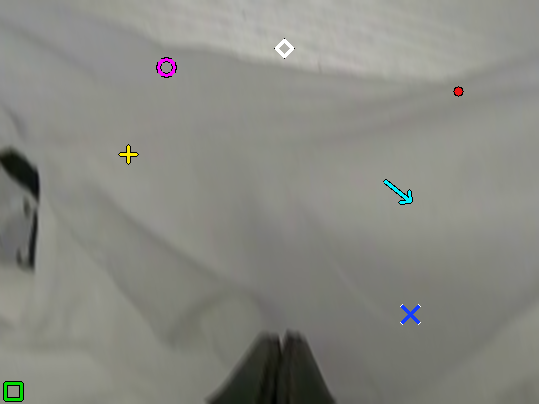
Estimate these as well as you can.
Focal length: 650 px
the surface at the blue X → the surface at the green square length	18.6 cm.
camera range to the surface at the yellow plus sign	29.1 cm.
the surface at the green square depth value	30.1 cm.
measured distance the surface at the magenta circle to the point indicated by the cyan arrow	11.9 cm.
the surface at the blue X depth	27.9 cm.
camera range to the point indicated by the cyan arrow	27.7 cm.
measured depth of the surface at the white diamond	28.3 cm.
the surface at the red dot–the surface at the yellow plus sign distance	14.4 cm.
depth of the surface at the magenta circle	28.9 cm.
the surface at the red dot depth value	27.6 cm.
